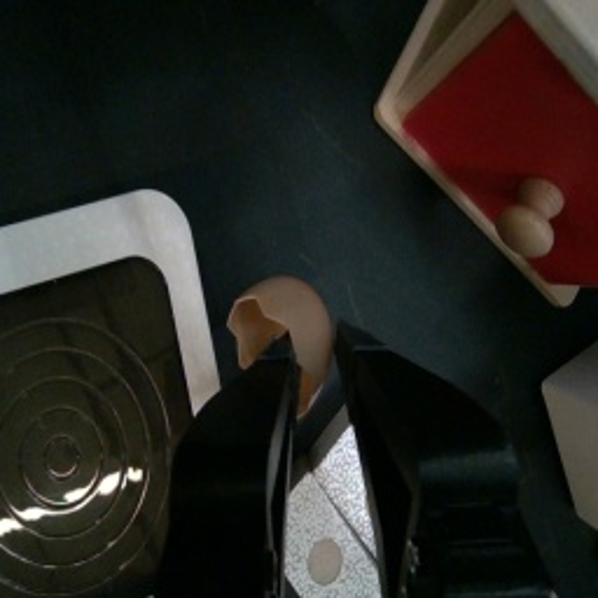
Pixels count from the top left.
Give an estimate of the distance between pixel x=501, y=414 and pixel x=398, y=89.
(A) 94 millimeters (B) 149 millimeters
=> B
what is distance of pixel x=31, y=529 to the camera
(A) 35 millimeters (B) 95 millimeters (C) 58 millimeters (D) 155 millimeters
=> D
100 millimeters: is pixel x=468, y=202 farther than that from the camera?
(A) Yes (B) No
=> A
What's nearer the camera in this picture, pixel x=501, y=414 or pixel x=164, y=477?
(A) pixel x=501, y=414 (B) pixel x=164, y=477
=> B
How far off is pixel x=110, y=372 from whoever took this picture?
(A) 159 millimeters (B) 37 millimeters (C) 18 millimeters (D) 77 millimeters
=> A
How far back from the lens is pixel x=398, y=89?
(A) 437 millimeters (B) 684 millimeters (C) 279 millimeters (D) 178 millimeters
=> D
